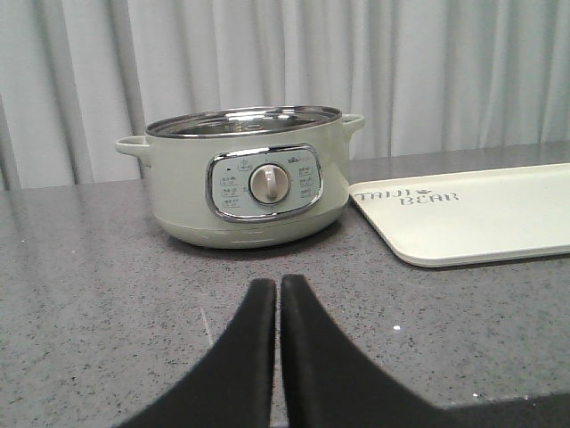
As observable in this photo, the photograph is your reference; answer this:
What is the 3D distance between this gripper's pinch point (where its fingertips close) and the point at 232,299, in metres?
0.284

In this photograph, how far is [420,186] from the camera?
0.653 meters

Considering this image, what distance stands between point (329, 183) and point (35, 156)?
626mm

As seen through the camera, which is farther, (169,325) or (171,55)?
(171,55)

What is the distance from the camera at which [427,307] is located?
360mm

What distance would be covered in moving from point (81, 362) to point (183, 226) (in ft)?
0.574

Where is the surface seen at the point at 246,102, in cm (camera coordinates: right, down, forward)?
(-5.5, -17.3, 83.6)

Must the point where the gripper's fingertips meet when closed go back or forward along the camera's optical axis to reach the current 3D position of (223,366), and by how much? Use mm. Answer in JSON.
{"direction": "back", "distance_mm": 45}

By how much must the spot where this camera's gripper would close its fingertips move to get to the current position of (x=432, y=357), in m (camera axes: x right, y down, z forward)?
(0.107, 0.081, 0.183)

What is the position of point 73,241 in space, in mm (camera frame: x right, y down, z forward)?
(-258, 60, 567)

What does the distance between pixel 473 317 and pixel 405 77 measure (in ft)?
1.965

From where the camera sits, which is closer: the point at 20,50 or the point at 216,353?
the point at 216,353

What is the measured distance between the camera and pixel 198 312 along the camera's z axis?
380mm

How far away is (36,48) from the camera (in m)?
0.789

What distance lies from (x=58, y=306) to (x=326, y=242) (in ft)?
0.907

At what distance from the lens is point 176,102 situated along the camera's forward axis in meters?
0.828

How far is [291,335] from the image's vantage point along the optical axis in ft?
0.299

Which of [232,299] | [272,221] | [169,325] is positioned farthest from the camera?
[272,221]

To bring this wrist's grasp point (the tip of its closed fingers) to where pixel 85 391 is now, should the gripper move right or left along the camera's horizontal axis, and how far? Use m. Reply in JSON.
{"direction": "left", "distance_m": 0.127}

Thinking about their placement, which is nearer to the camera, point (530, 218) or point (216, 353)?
point (216, 353)

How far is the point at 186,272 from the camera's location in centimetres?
45.4

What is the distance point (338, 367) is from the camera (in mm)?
74

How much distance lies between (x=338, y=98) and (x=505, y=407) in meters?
0.669

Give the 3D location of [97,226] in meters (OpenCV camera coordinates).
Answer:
(-0.245, 0.045, 0.610)

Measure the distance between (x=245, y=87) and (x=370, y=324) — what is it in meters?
0.586

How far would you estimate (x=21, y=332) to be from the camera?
1.218 feet

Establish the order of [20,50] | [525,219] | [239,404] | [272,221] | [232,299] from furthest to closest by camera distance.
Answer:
[20,50] > [525,219] > [272,221] > [232,299] > [239,404]
